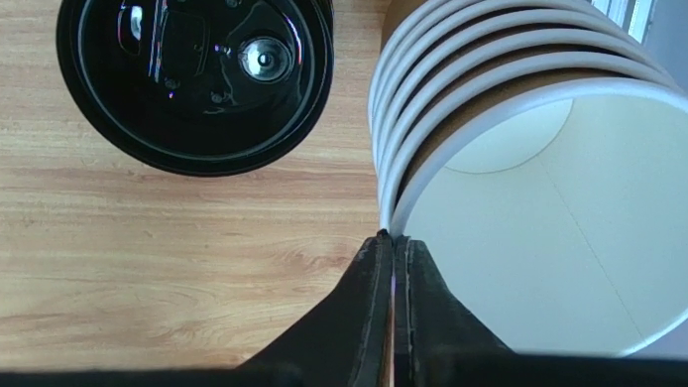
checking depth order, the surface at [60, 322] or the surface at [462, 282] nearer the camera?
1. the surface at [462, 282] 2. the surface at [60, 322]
1. the surface at [462, 282]
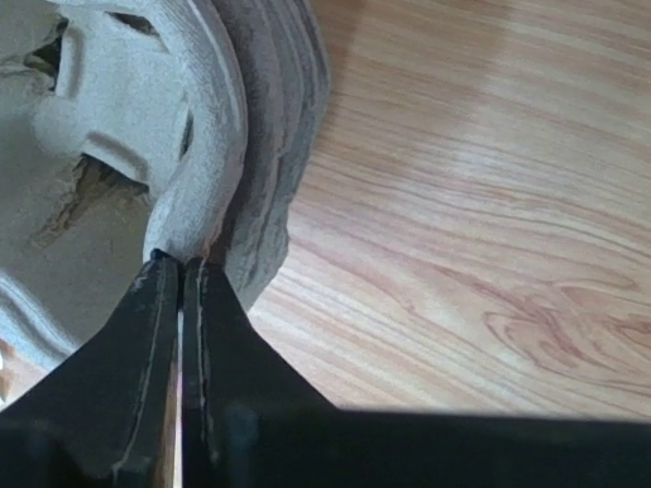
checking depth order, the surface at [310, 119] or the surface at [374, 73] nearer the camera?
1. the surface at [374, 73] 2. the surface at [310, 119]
2. the surface at [310, 119]
